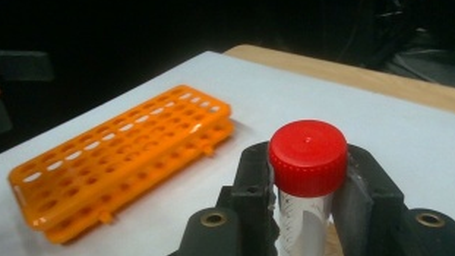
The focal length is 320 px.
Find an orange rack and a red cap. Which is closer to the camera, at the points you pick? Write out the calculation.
Orange rack: pixel (76, 183), depth: about 32.5 cm
Red cap: pixel (307, 149), depth: about 7.6 cm
Compare the depths: 7.6 < 32.5
Closer: red cap
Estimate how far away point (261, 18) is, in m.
1.66
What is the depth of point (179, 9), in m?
1.29
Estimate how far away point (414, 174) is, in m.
0.33
